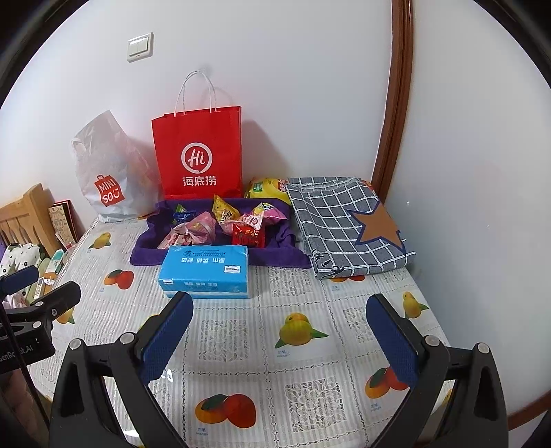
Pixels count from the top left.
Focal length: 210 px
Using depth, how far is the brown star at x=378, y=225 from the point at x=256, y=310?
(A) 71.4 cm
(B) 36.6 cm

(B) 36.6 cm

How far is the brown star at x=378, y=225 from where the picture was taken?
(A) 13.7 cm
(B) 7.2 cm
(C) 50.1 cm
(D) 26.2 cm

(C) 50.1 cm

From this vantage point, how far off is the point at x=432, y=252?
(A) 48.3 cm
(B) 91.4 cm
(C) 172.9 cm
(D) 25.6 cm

(A) 48.3 cm

